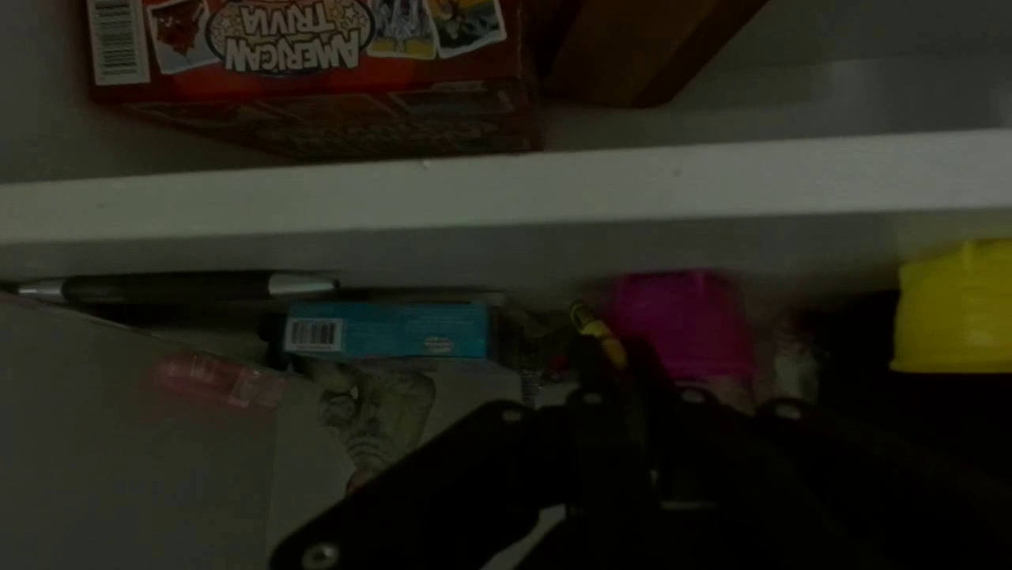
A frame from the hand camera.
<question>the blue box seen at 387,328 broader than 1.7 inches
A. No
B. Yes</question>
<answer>A</answer>
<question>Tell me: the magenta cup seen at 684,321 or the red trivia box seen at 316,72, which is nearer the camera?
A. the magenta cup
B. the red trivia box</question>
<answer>A</answer>
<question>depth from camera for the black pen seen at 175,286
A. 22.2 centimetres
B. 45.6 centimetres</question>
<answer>A</answer>
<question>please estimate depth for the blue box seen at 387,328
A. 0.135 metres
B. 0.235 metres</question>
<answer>B</answer>
